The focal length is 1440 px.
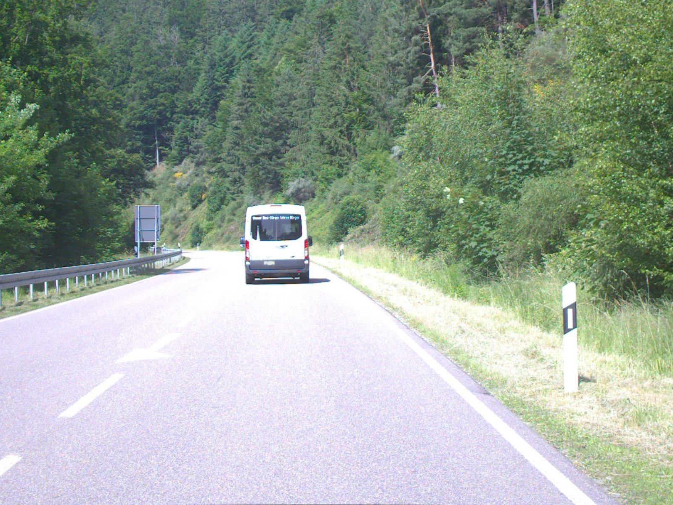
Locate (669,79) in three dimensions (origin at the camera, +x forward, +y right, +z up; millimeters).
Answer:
(19869, 4570, 2362)

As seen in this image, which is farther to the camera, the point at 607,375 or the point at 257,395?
the point at 607,375

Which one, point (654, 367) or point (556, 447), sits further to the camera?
point (654, 367)

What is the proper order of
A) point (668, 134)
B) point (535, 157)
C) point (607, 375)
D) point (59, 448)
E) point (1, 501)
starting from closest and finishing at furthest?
1. point (1, 501)
2. point (59, 448)
3. point (607, 375)
4. point (668, 134)
5. point (535, 157)

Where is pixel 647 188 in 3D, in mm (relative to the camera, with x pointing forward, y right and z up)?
(19896, 4271, 868)

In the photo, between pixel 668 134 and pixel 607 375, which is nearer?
pixel 607 375

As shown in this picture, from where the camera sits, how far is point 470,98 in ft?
131

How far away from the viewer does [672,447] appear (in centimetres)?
1046

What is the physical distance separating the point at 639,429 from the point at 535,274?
16.4 metres

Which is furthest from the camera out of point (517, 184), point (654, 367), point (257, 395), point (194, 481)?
point (517, 184)

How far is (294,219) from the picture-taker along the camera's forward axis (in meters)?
43.8

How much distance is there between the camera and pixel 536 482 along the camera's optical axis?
29.3 feet

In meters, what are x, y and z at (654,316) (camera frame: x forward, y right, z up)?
(19.66, 4.32, -0.87)

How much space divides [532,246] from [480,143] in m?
6.91

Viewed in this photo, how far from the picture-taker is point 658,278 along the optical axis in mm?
21931

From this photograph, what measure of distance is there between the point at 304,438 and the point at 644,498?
10.1 ft

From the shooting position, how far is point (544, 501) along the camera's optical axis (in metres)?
8.43

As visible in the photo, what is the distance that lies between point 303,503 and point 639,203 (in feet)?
43.0

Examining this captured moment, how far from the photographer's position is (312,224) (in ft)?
144

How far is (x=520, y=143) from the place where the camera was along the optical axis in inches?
1375

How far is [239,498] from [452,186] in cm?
3101

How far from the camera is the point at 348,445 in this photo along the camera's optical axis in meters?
10.5

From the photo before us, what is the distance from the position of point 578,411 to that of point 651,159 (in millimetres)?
9048
